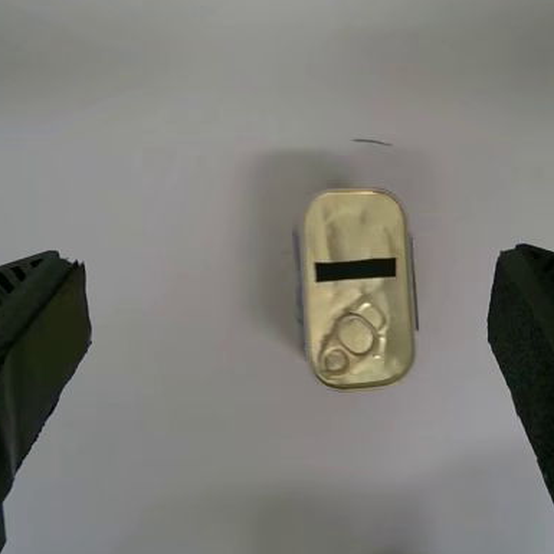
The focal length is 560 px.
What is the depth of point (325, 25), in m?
0.35
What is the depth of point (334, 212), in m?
0.28
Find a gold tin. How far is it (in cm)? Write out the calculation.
Pixel: (357, 246)
Endpoints: (353, 191), (362, 387)
Size in the image = sqrt((362 - 353)**2 + (387 - 191)**2) = 196 px
Actual size ~ 9.6 cm
Depth = focal length * actual size / size in the image = 560 * 9.6 / 196 = 27.4 cm
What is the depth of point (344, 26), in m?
0.35
